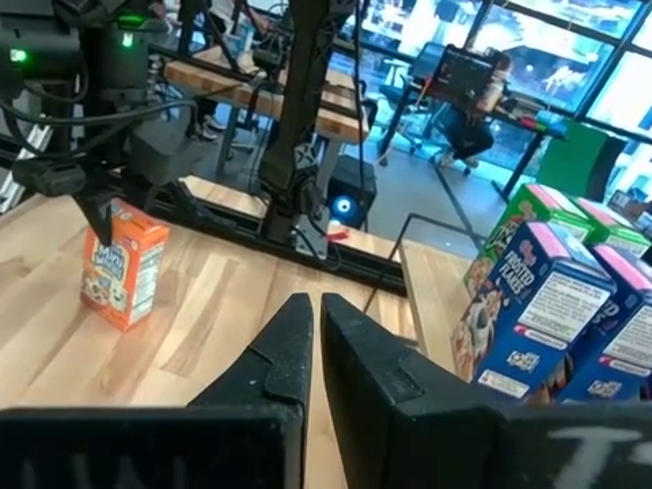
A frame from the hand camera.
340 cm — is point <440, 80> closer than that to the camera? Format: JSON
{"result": false}
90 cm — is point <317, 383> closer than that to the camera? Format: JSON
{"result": true}
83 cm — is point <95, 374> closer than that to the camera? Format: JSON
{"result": true}
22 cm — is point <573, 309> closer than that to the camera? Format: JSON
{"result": false}
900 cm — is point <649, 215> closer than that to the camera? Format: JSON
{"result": true}
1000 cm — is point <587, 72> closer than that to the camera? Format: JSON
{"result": true}
